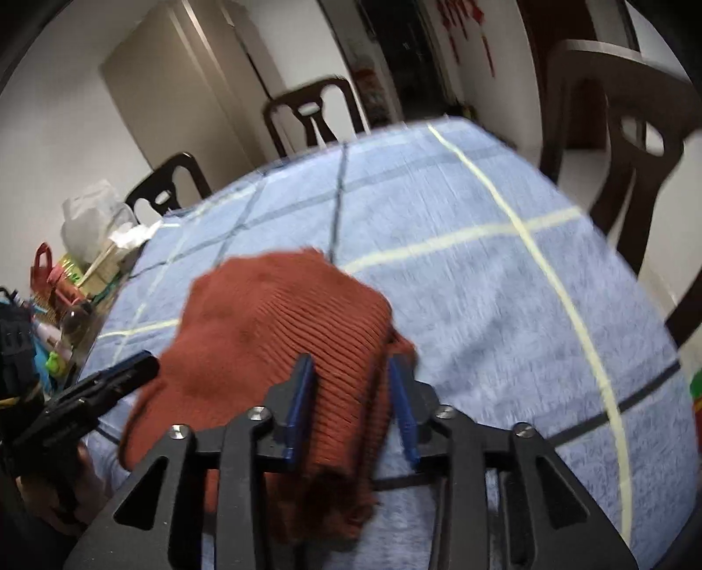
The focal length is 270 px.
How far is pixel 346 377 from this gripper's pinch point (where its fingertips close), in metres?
0.005

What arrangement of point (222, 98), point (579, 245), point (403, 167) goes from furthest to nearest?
point (222, 98), point (403, 167), point (579, 245)

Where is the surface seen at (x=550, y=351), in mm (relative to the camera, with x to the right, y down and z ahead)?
(116, 32, 121)

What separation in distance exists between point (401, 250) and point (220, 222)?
1.200ft

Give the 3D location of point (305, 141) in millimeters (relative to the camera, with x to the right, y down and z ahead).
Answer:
(-204, -717, 1099)

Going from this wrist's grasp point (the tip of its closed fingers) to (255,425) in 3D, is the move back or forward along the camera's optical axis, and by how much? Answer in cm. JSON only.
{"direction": "back", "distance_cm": 5.8}

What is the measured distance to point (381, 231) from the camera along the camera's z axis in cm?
24.9

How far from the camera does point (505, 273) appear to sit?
6.67 inches

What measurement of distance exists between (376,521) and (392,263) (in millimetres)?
182

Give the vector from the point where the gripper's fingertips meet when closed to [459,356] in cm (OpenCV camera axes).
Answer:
(6.2, -0.1, 1.5)

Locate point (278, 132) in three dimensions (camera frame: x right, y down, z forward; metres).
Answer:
(-0.335, -0.775, 1.081)

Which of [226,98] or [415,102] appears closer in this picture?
[226,98]

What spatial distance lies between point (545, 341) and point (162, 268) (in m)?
0.551

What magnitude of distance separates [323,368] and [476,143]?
39.4 cm

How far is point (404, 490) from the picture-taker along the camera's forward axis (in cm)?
10.7

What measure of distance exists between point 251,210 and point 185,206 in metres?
0.776

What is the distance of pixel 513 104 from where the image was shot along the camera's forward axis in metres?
1.537

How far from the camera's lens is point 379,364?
139 millimetres

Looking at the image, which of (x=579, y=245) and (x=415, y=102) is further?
(x=415, y=102)

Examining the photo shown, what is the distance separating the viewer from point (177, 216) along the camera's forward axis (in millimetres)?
588

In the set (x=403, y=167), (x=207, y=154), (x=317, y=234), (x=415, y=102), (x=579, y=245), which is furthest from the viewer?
(x=415, y=102)

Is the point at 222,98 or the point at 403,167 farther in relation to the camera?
the point at 222,98

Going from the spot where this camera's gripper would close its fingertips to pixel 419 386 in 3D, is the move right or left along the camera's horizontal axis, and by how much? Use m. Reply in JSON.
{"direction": "right", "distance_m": 0.025}

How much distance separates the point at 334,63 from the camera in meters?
1.503

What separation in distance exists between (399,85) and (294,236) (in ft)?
12.454

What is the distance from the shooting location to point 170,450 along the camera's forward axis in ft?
0.184

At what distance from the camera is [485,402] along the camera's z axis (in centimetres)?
12.1
